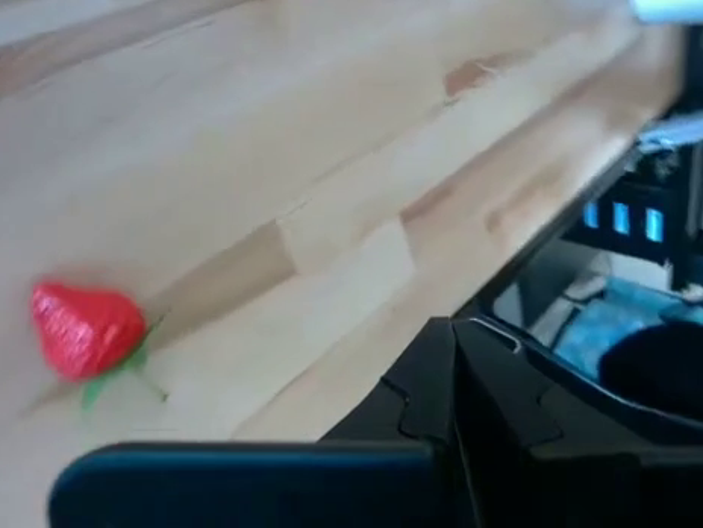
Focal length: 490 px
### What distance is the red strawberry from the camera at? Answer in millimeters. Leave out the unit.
159

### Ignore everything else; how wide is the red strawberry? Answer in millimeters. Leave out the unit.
33

